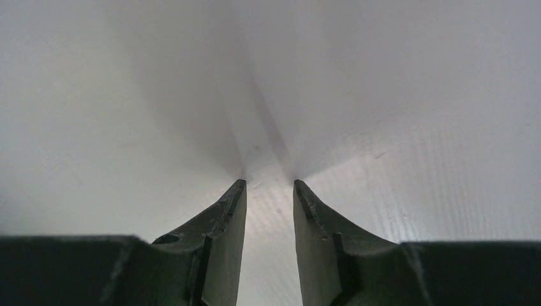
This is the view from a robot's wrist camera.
The spot at (23, 179) has a depth from the camera of 155 mm.
Relative to the camera, the spot at (311, 176) sits at a depth of 155 mm.
From the lens, the spot at (59, 129) is about 143 mm away.
The spot at (243, 102) appears at a camera distance of 138 mm.
The z-distance from the camera to the spot at (386, 197) is 161 mm.
Seen from the camera, the spot at (308, 106) lies at a depth of 139 mm.
The spot at (308, 106) lies at a distance from the spot at (243, 102) of about 33 mm.
Along the camera's viewing axis, the spot at (239, 94) is 136 mm out.
